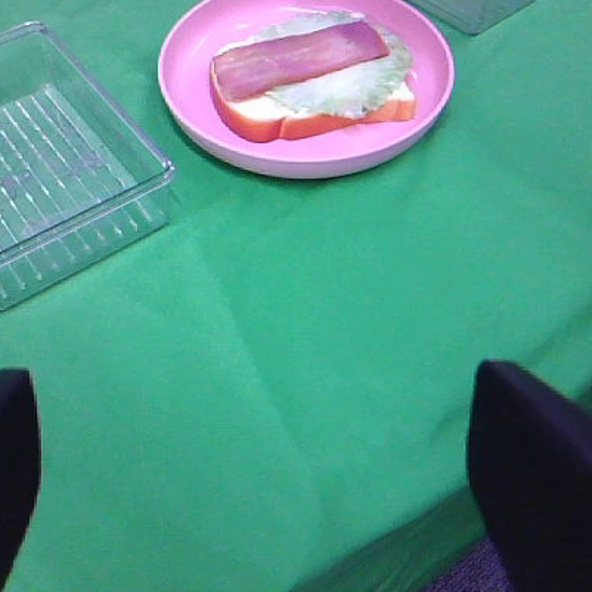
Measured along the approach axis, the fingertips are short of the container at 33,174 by 376 millimeters.
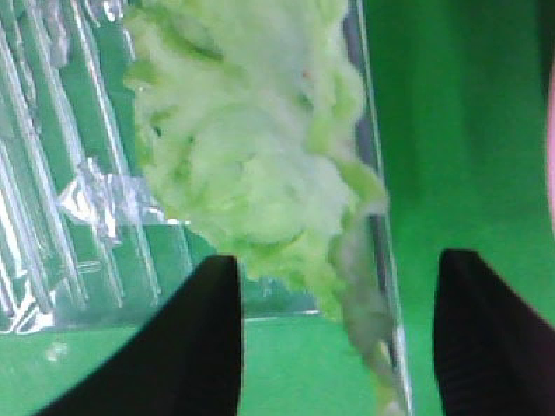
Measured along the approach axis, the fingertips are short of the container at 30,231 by 71 millimeters.
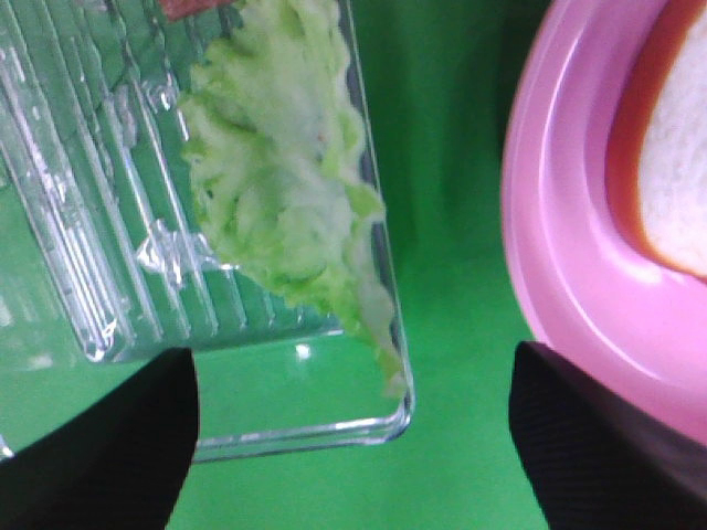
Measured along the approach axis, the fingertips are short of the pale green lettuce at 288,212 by 71 millimeters.
